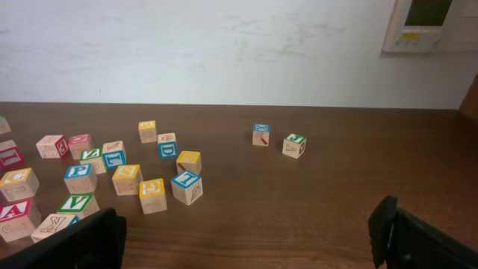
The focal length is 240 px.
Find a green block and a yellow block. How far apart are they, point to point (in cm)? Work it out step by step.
Green block: pixel (75, 202), depth: about 29.2 cm
Yellow block: pixel (151, 187), depth: about 31.5 cm
Gap across the image: about 8.6 cm
Depth gap = 31.5 - 29.2 = 2.3 cm
Total distance = sqrt(gap across the image^2 + depth gap^2) = sqrt(8.6^2 + 2.3^2) = 8.9 cm
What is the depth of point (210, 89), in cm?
62.1
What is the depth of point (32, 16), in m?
0.54
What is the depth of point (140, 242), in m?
0.28
